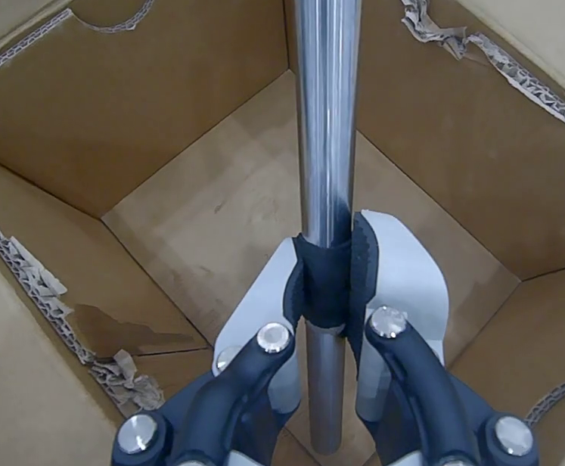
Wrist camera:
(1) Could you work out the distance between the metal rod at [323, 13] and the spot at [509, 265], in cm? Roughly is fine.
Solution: It's about 28 cm.
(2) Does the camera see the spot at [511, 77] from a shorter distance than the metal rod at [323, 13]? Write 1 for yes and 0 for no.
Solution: 0
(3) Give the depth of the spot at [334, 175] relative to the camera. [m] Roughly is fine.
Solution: It's 0.10 m away.
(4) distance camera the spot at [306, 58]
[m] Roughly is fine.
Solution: Depth: 0.09 m.
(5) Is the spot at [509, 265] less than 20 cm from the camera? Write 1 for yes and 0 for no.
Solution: 0
